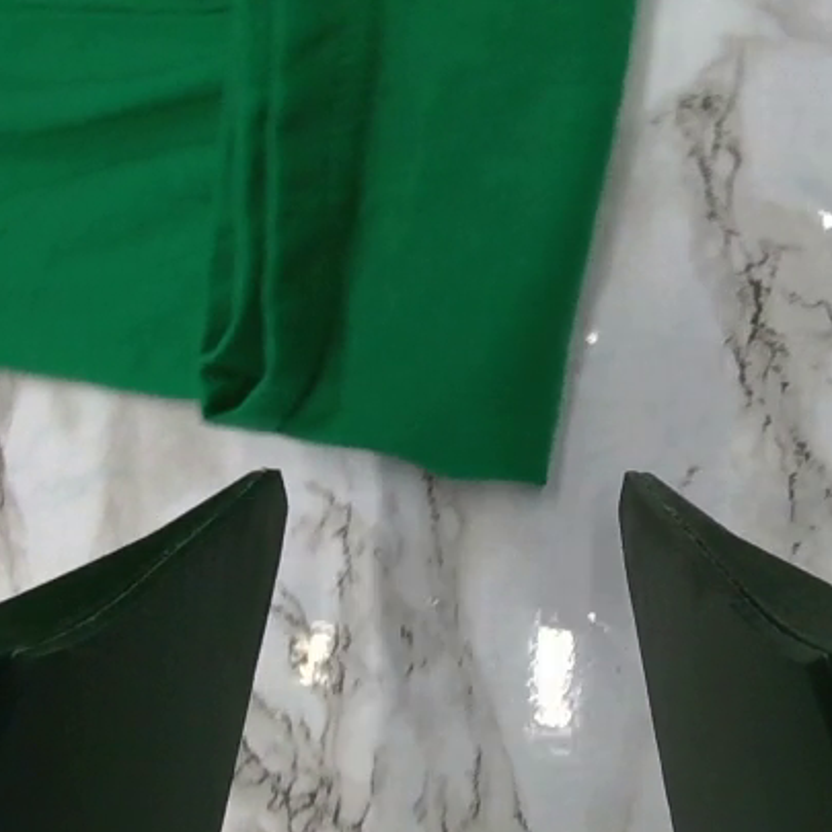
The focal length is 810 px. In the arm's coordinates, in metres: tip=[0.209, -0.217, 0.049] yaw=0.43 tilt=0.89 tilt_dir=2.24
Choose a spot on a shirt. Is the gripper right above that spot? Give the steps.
Shirt: pixel (235, 155)
Spot straight below the gripper: (484, 479)
Error right in the picture ≈ -0.038 m
Error up in the picture ≈ 0.063 m
Picture right, in the arm's axes = (cos(yaw), sin(yaw)) = (cos(0.43), sin(0.43)) = (0.909, 0.417)
Picture up, in the arm's axes = (-sin(yaw), cos(yaw)) = (-0.417, 0.909)
Move = error right × picture right + error up × picture up = -0.038 × (0.909, 0.417) + 0.063 × (-0.417, 0.909) = (-0.061, 0.041) m
Target = tip + move = (0.209, -0.217) + (-0.061, 0.041) = (0.148, -0.176) m
Distance to move = √((-0.061)² + 0.041²) = 0.073 m
Lined up (within 0.02 m)? 0.073 ≥ 0.02, so no
